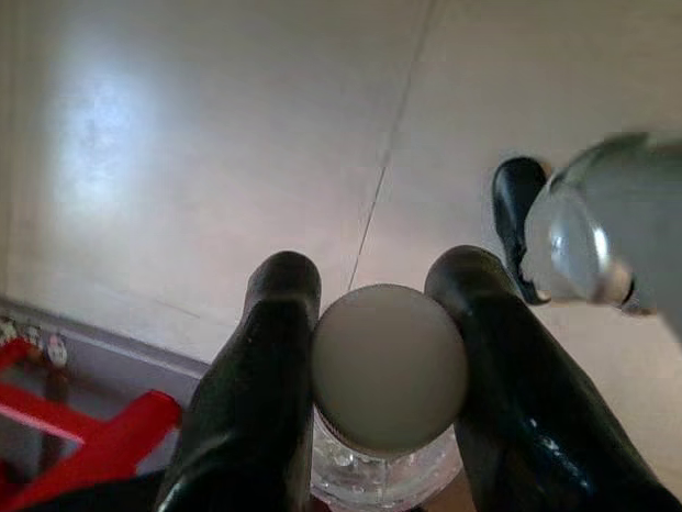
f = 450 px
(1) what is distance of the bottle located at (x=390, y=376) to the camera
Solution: 7.3 cm
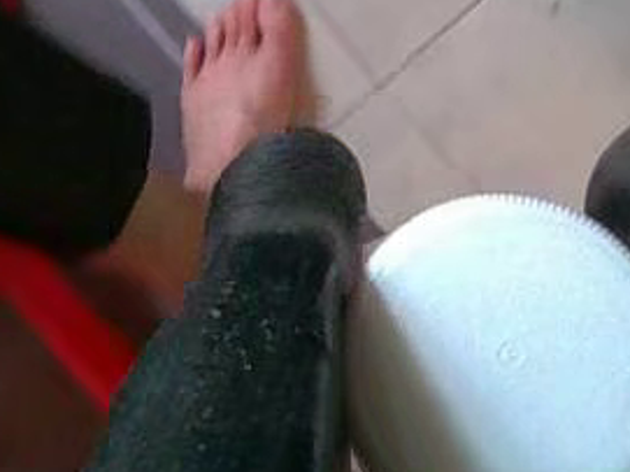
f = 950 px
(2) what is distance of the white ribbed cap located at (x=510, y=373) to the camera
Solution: 7.3 cm
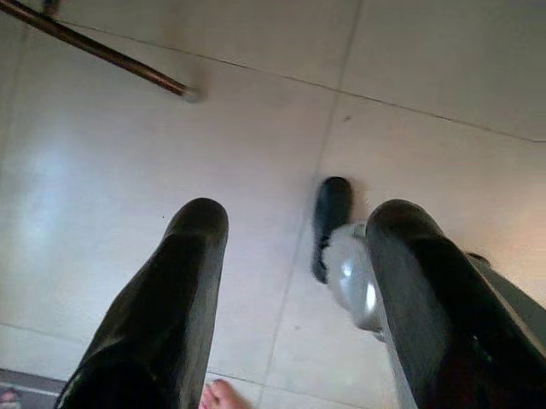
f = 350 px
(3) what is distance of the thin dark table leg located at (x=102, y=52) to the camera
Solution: 48.0 cm
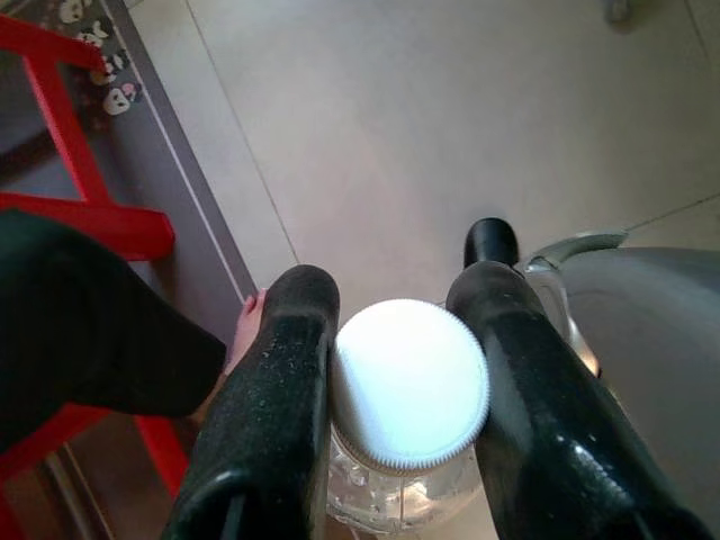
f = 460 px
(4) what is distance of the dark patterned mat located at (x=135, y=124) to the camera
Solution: 71.3 cm
